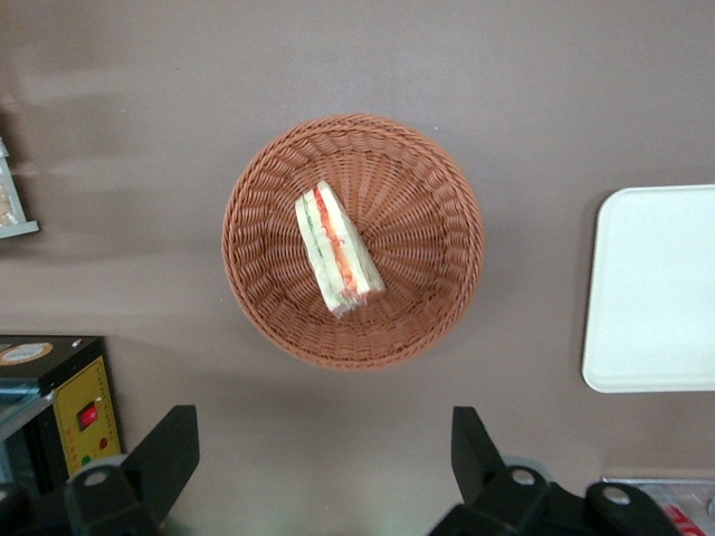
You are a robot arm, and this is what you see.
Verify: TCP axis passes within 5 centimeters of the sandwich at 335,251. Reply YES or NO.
YES

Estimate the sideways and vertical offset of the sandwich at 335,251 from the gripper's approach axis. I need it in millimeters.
The gripper should go 11 millimeters to the left and 28 millimeters up.

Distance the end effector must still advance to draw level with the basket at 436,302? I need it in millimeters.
The basket at 436,302: 354 millimeters.

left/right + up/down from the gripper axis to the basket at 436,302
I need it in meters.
The in-plane displacement from the gripper axis to the basket at 436,302 amounts to 0.105 meters to the right and 0.041 meters down.

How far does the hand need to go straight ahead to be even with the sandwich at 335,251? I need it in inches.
11.3 inches from the fingertips.

